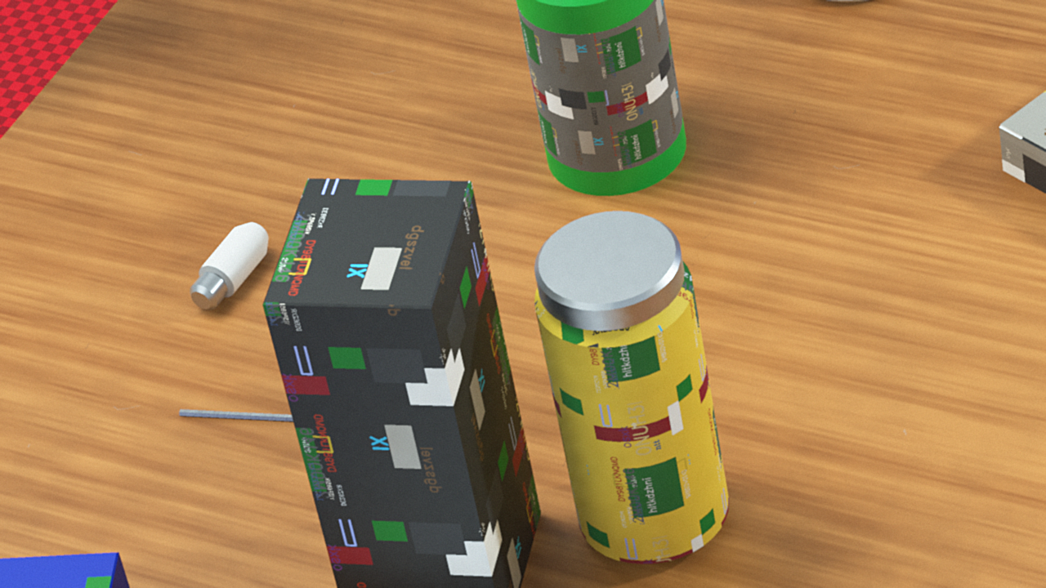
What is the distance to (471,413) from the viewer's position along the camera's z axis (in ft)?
5.349

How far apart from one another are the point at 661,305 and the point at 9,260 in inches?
17.11

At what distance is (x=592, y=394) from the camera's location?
5.395 ft

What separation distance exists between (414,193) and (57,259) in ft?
1.173

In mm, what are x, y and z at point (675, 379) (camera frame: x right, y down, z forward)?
(63, 35, 1646)

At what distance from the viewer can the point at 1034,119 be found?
72.91 inches

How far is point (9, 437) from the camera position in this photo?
72.35 inches

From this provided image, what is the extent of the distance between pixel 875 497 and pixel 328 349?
0.272 m

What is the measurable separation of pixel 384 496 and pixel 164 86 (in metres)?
0.432

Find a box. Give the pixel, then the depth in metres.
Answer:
[403, 386], 1.600 metres

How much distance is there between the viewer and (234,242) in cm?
188.6

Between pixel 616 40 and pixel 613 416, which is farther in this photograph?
pixel 616 40

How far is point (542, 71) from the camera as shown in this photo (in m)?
1.864

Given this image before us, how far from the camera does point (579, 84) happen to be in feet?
6.088

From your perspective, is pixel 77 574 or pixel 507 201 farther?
pixel 507 201

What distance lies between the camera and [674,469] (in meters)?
1.674

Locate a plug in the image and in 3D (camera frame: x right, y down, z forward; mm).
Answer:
(230, 265), at (-138, -13, 1877)

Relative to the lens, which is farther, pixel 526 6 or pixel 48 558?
pixel 526 6

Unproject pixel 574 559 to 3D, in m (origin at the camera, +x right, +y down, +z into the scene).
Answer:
(0.022, 0.115, 1.724)
